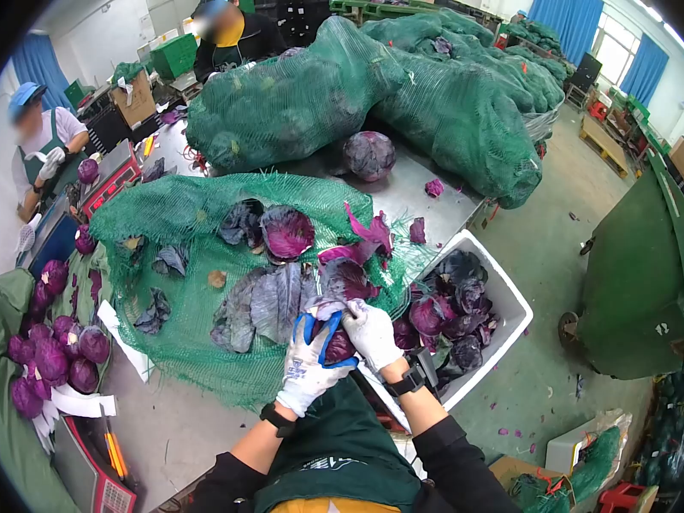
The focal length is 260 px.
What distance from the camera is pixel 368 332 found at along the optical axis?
0.38 meters

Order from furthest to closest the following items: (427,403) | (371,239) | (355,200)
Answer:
(355,200) > (371,239) > (427,403)

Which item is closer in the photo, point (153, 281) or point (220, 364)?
point (220, 364)

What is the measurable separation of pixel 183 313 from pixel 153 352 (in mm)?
113

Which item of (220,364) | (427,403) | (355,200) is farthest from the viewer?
(355,200)

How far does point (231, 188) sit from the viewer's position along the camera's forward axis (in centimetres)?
51.6

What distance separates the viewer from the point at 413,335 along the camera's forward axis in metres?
0.72

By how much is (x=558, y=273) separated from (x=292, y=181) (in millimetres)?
1943

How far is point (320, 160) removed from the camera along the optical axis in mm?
718

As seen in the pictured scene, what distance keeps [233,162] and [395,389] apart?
67.8 cm

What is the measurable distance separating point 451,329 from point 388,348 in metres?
0.43

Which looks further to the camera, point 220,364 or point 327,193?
point 327,193

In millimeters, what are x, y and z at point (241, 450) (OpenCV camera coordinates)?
(-161, 297, 302)

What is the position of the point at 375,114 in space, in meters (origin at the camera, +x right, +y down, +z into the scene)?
(0.097, -0.439, 0.720)

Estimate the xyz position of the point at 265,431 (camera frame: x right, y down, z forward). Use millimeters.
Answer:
(-121, 265, 325)

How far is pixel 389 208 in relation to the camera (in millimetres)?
646

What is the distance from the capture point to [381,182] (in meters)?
0.70

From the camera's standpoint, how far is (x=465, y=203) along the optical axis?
0.66 metres

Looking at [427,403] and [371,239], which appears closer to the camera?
[427,403]

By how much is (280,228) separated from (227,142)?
30.1 centimetres

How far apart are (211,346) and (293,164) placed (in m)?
0.53

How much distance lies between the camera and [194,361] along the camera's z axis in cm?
40.1

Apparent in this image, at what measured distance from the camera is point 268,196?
55.2 centimetres
